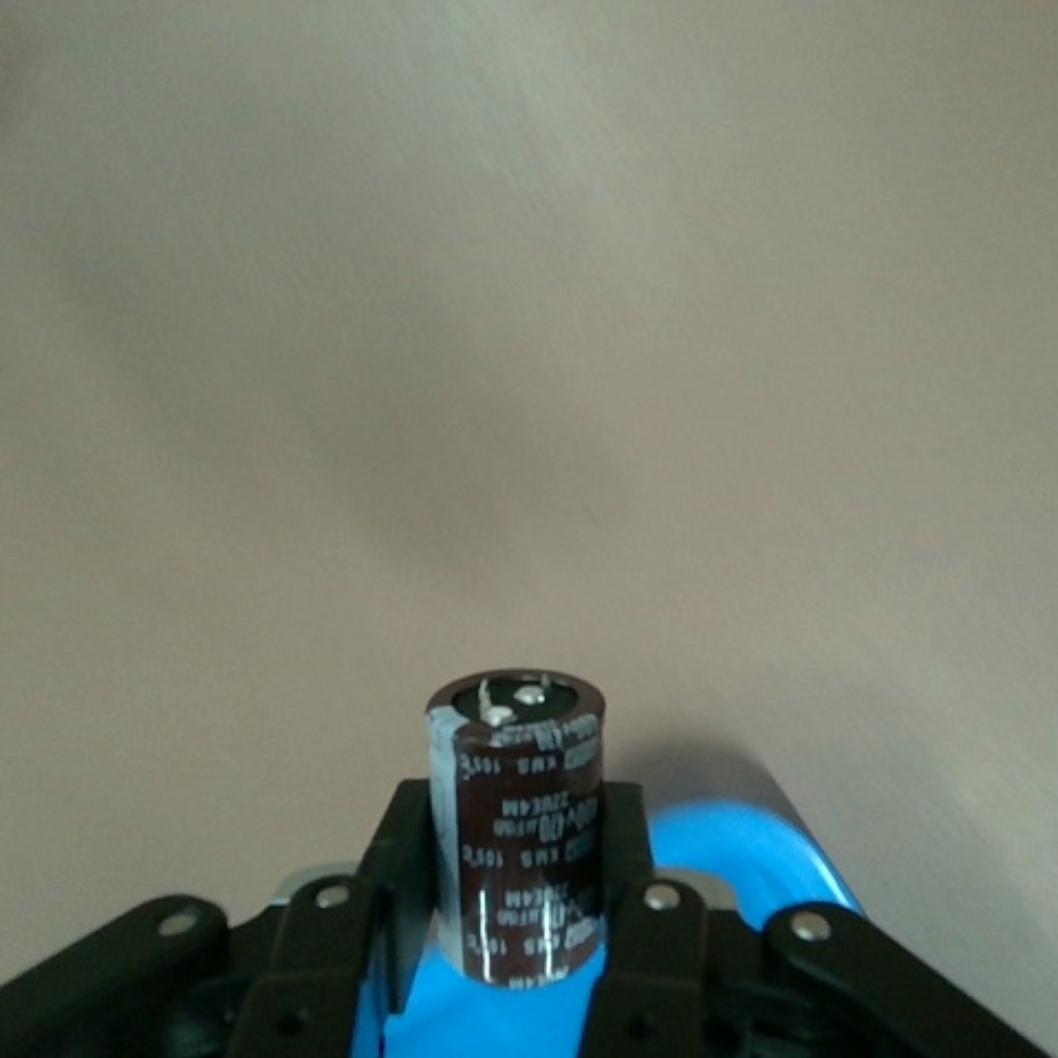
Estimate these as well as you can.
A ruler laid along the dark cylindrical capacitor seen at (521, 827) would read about 2 in.
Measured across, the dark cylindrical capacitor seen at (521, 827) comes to 1 in.
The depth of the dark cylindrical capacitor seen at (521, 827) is 5 in.
